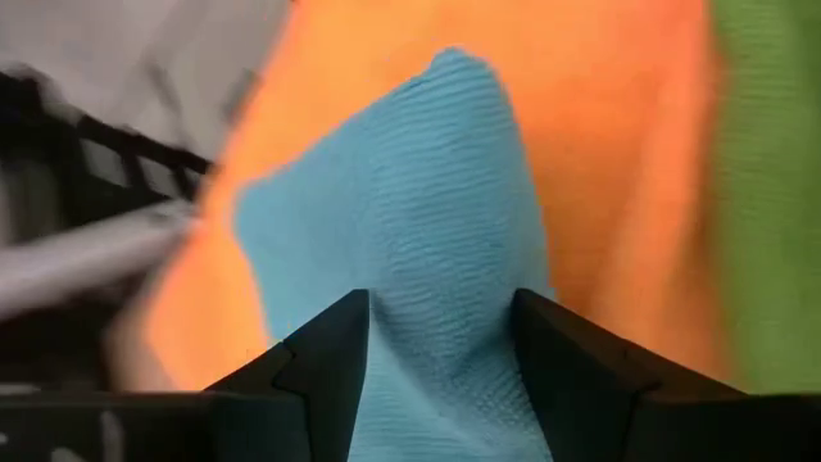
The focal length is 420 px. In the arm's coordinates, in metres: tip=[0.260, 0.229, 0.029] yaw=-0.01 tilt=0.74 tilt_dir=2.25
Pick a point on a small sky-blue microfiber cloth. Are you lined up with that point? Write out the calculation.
Small sky-blue microfiber cloth: pixel (412, 220)
Going straight down, the gripper lands at: (446, 303)
Error right in the picture ≈ -0.003 m
Error up in the picture ≈ 0.020 m
Picture right, in the arm's axes = (cos(yaw), sin(yaw)) = (cos(-0.01), sin(-0.01)) = (1.000, -0.010)
Picture up, in the arm's axes = (-sin(yaw), cos(yaw)) = (0.010, 1.000)
Move = error right × picture right + error up × picture up = -0.003 × (1.000, -0.010) + 0.020 × (0.010, 1.000) = (-0.003, 0.020) m
New position = tip + move = (0.260, 0.229) + (-0.003, 0.020) = (0.257, 0.249) m
Length of the move = √((-0.003)² + 0.020²) = 0.02022 m
Lined up (within 0.02 m)? 0.02022 ≥ 0.02, so no
